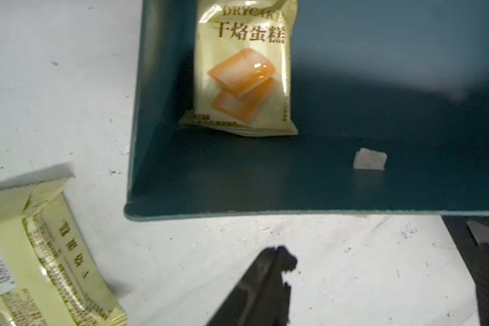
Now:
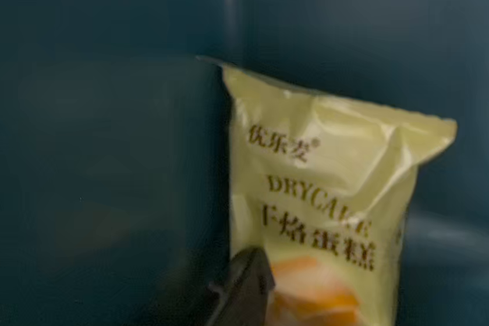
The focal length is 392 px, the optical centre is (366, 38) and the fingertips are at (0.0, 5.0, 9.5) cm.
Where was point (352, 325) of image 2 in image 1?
[270, 87]
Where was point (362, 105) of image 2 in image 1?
out of view
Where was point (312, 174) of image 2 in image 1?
[249, 0]
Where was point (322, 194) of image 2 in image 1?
[255, 9]
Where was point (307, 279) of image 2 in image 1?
[244, 65]
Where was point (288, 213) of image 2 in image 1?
[236, 23]
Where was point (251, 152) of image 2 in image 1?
out of view
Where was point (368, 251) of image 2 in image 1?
[281, 32]
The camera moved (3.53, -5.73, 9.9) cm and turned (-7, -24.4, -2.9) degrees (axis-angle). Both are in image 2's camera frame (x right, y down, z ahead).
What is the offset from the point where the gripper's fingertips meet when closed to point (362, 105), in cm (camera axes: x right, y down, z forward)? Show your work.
Match in image 1: out of view, so can't triangulate
Depth by eye ~ 7.7 cm
Right of the camera = (x - centre x) * depth / focal length = (362 - 366) * 7.7 / 392 = -0.1 cm
Down from the camera = (y - centre y) * depth / focal length = (105 - 38) * 7.7 / 392 = 1.3 cm
From the fingertips = (right, down, depth) - fingertips = (-0.1, 1.3, 7.7) - (0.0, 5.0, 9.5) = (-0.1, -3.7, -1.8) cm
Would closing now pinch that exact spot? no
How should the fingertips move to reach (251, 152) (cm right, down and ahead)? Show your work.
Match in image 1: out of view, so can't triangulate
Depth by eye ~ 8.3 cm
Right of the camera = (x - centre x) * depth / focal length = (251 - 366) * 8.3 / 392 = -2.4 cm
Down from the camera = (y - centre y) * depth / focal length = (152 - 38) * 8.3 / 392 = 2.4 cm
From the fingertips = (right, down, depth) - fingertips = (-2.4, 2.4, 8.3) - (0.0, 5.0, 9.5) = (-2.4, -2.6, -1.2) cm
Would closing now pinch that exact spot? no
